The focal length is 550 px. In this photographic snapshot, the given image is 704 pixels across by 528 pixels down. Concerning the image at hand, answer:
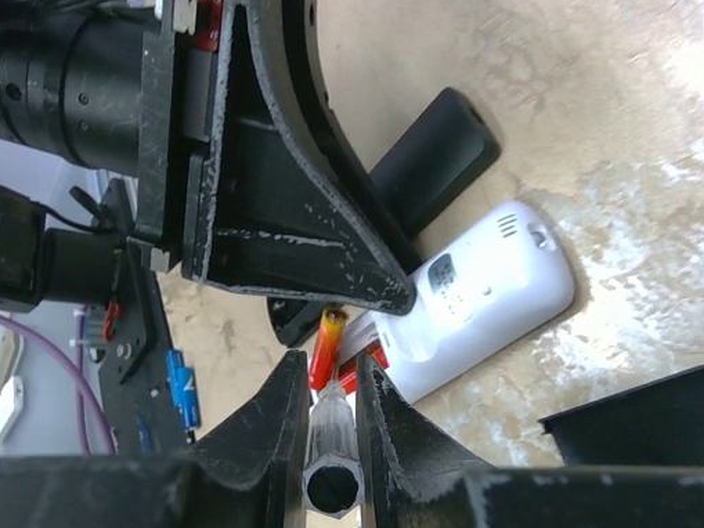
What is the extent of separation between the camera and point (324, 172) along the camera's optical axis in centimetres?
18.6

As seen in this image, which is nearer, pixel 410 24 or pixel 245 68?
pixel 245 68

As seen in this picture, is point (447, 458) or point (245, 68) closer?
point (447, 458)

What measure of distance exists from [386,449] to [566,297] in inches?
4.75

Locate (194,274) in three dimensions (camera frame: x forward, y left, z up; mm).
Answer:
(195, 57, -4)

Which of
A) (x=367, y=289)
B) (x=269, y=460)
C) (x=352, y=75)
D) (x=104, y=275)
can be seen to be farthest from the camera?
(x=104, y=275)

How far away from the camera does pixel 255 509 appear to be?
0.152 ft

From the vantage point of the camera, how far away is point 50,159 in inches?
27.44

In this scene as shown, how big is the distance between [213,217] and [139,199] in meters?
0.026

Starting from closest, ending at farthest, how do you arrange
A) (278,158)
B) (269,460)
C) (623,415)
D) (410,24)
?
(269,460) < (623,415) < (278,158) < (410,24)

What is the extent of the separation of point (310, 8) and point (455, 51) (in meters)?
0.069

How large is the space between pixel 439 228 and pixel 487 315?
2.18 inches

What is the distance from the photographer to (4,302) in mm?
403

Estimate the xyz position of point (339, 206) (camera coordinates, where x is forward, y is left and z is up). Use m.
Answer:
(0.188, 0.004, 0.019)

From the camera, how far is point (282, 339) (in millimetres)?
286

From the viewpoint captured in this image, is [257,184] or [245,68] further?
[257,184]

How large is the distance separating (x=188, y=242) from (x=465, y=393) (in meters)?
0.117

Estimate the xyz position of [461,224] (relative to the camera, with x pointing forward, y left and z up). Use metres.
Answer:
(0.223, -0.044, 0.016)

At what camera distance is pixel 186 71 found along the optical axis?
16.9 cm

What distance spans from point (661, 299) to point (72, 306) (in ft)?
1.953

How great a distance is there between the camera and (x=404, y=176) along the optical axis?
233 mm

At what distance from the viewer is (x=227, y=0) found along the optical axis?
0.153m

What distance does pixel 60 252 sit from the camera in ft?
1.413
